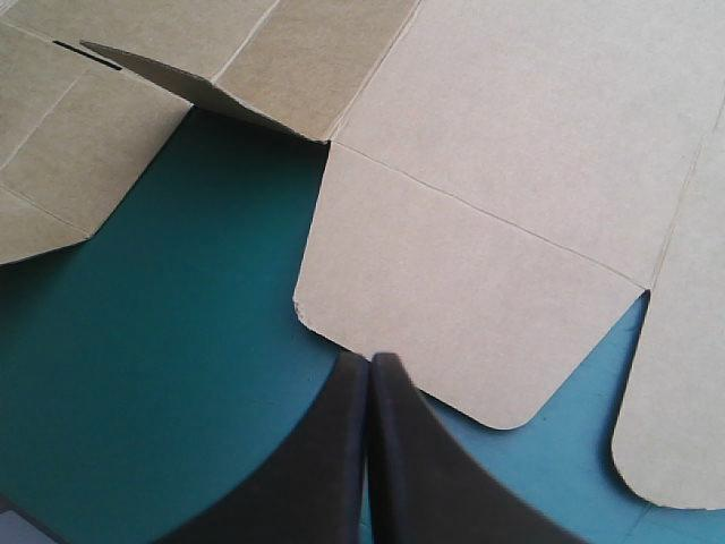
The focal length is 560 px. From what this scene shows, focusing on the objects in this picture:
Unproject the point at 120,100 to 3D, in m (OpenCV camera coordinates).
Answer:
(-0.150, -0.091, 0.352)

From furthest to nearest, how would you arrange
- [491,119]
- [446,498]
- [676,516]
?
[491,119]
[676,516]
[446,498]

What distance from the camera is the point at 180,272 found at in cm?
30.3

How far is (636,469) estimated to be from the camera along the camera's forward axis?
246mm

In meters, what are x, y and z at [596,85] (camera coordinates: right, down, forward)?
(0.138, -0.094, 0.332)

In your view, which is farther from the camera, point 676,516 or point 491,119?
point 491,119

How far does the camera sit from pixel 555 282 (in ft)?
0.93

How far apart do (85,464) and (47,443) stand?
0.02 metres

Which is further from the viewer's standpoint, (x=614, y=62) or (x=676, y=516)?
(x=614, y=62)

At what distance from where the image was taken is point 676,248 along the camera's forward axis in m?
0.29

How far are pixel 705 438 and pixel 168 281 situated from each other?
26.9cm

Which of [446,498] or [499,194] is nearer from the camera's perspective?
[446,498]

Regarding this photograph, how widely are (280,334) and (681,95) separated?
0.865ft

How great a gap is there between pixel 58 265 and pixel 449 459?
0.29m

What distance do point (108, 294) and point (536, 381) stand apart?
224 mm

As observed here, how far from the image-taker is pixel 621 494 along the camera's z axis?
0.802ft

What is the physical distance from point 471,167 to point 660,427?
6.18 inches

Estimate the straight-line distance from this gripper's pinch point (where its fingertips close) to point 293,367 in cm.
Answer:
16.1

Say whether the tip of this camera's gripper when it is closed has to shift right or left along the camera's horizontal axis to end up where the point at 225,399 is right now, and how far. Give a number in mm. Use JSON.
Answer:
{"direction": "left", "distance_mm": 67}

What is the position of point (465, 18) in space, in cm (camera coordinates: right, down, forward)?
(6.7, -14.6, 36.2)

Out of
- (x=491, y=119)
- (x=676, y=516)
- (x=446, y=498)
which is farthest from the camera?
(x=491, y=119)

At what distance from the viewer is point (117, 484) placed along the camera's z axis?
0.859 ft

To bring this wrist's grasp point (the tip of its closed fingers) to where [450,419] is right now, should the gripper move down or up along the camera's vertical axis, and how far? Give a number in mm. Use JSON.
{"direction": "down", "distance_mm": 49}

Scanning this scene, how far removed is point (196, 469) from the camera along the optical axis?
262 mm

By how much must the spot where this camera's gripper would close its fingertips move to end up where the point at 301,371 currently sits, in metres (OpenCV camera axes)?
(-0.031, 0.030, 0.154)

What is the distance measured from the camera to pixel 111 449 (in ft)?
0.88

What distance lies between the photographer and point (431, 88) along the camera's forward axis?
342 millimetres
